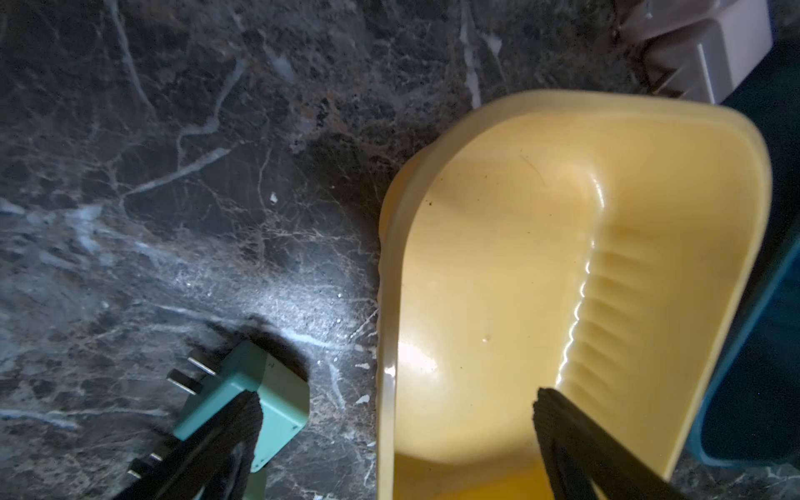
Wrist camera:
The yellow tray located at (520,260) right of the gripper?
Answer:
yes
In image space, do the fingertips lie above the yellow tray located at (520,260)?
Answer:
no
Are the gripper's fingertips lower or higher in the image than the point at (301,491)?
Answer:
higher
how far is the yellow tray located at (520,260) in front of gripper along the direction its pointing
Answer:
roughly 3.3 in
